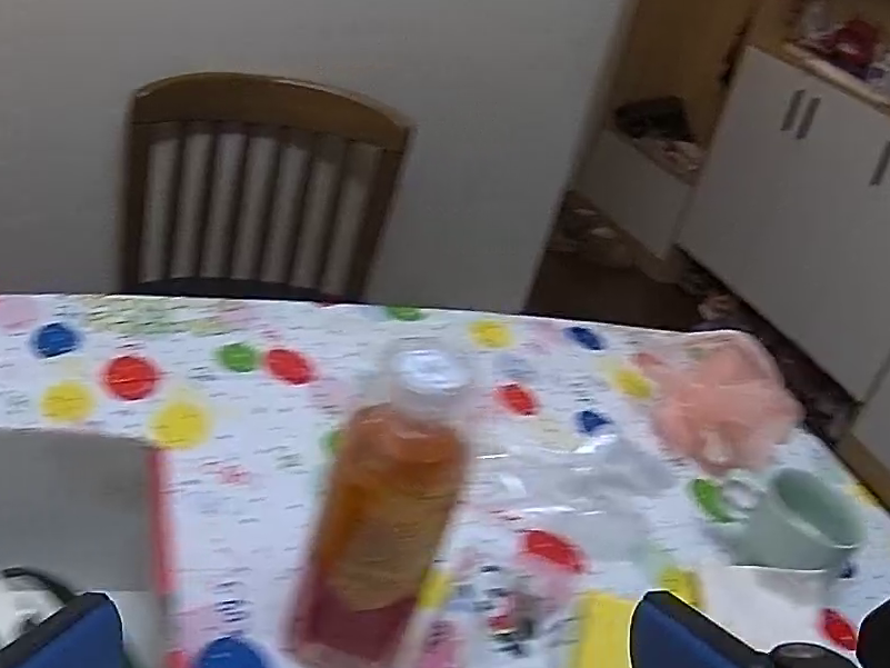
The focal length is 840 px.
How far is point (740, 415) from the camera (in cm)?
62.8
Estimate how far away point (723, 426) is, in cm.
63.9
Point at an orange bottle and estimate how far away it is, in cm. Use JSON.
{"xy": [387, 519], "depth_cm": 35.6}
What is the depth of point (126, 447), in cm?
37.8
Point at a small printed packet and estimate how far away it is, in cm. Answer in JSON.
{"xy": [487, 619], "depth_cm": 43.3}
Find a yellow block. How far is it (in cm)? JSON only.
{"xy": [598, 652], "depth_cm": 45.4}
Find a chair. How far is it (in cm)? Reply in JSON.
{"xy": [265, 197], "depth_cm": 132.6}
